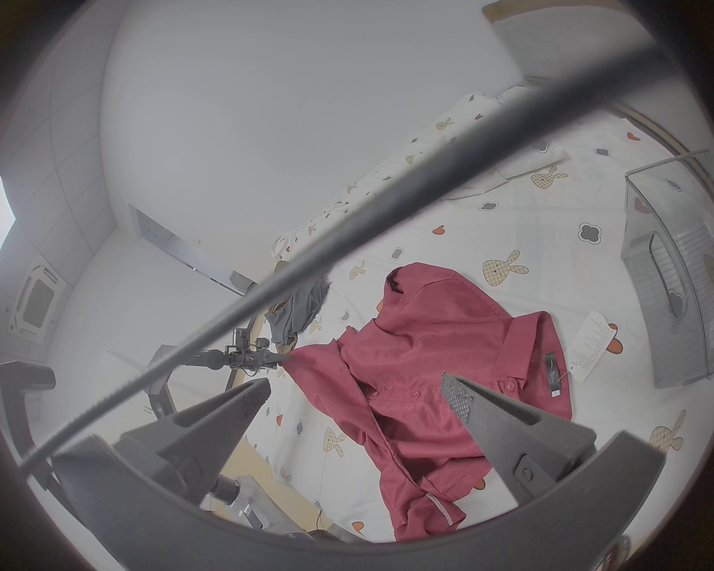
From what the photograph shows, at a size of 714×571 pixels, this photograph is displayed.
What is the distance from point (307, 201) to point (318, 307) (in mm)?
867

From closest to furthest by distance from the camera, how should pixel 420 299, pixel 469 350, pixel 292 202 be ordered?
1. pixel 469 350
2. pixel 420 299
3. pixel 292 202

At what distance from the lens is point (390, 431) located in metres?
0.286

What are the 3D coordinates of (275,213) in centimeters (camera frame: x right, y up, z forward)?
(-63.3, 55.7, 138.4)

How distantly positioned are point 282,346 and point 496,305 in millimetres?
795

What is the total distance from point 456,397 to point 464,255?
0.379m

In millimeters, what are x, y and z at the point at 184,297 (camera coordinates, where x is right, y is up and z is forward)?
(-3067, -220, 2711)

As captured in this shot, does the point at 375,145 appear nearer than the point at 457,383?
No

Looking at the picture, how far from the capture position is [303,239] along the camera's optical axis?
118.5 cm

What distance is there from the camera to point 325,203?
1.254m

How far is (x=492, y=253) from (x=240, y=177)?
152.7cm

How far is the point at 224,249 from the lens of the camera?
188.0 centimetres

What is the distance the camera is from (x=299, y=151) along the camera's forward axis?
967 millimetres

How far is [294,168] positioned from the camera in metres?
1.065

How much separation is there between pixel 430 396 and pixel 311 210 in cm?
133.9

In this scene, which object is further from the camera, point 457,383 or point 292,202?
point 292,202

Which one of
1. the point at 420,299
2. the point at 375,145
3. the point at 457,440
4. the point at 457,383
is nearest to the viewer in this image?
the point at 457,383

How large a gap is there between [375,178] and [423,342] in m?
0.854

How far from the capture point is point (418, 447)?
217 millimetres

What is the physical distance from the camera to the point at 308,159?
3.297 feet

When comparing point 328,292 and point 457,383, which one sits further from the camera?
point 328,292

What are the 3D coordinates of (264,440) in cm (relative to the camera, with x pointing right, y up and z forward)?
(-35.0, -59.0, 56.8)

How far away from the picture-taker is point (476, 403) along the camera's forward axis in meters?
0.061
